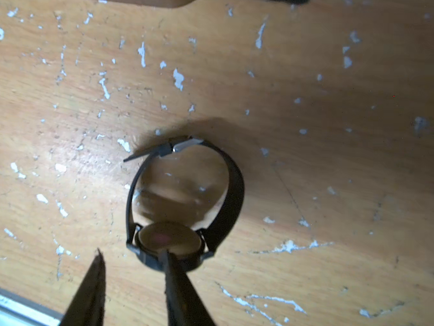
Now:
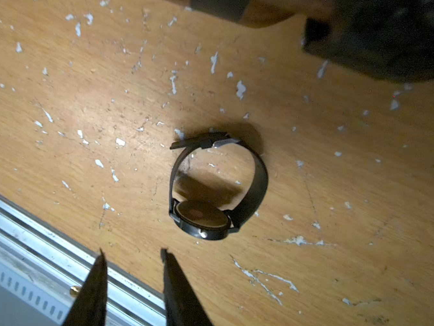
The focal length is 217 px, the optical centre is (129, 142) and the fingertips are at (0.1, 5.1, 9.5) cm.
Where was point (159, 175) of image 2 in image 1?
[112, 199]
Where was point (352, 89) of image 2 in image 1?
[297, 54]
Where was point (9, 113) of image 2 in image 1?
out of view
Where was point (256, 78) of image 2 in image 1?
[192, 63]
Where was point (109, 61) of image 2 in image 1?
[30, 76]
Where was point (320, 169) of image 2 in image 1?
[289, 153]
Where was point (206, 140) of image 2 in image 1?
[164, 146]
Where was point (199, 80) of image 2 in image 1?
[131, 77]
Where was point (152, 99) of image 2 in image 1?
[86, 110]
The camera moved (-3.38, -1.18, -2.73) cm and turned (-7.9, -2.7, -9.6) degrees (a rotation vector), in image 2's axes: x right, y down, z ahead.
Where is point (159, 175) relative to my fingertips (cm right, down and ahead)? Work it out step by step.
In image 1: (112, 199)
Lens distortion: small
Without the rotation = (112, 199) rotated by (7.9, 2.7, 9.6) degrees = (116, 165)
Parallax in x = 116 − 159 = -43 px
Pixels from centre = 116 − 129 = -13 px
Depth = (focal length × move right − pixels from centre × move ahead) / parallax = (217 × (-3.38) − (-13) × (-2.73)) / (-43) = (-733.46 − 35.49) / (-43) = -768.95 / (-43) = 17.9 cm
Right of the camera ≈ 2.5 cm
Down from the camera ≈ 2.5 cm
From the fingertips = (right, down, depth) − fingertips = (2.5, 2.5, 17.9) − (0.1, 5.1, 9.5) = (2.4, -2.6, 8.4) cm
Between the fingers? no
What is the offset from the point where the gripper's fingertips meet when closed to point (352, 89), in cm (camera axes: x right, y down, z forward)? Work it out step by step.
In image 1: (297, 54)
Lens distortion: small
Without the rotation = (297, 54) rotated by (7.9, 2.7, 9.6) degrees = (342, 47)
Parallax in y = 47 − 89 = -42 px
Pixels from centre = 47 − 142 = -95 px
Depth = (focal length × move down − pixels from centre × move ahead) / parallax = (217 × (-1.18) − (-95) × (-2.73)) / (-42) = (-256.06 − 259.35) / (-42) = -515.41 / (-42) = 12.3 cm
Right of the camera ≈ 12.7 cm
Down from the camera ≈ -2.8 cm
From the fingertips = (right, down, depth) − fingertips = (12.7, -2.8, 12.3) − (0.1, 5.1, 9.5) = (12.6, -7.9, 2.8) cm
Between the fingers? no
